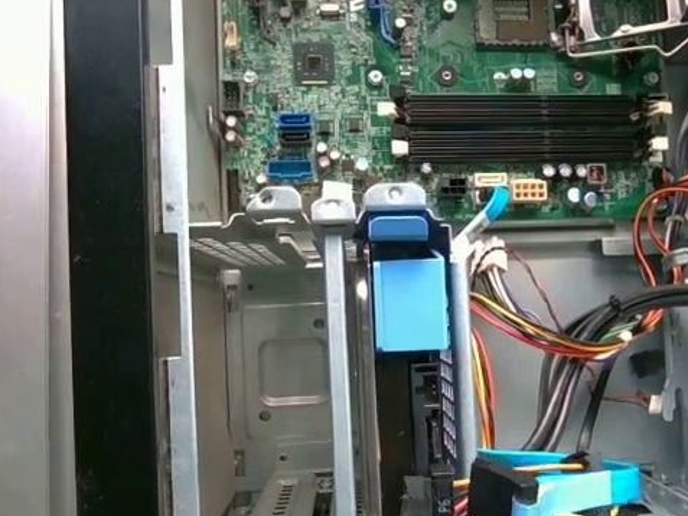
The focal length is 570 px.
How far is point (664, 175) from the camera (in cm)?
31.6
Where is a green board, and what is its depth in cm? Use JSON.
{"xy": [267, 56], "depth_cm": 30.3}
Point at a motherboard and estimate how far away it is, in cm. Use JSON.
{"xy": [393, 56], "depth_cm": 31.2}
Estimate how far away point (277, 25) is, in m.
0.305
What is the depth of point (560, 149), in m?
0.315
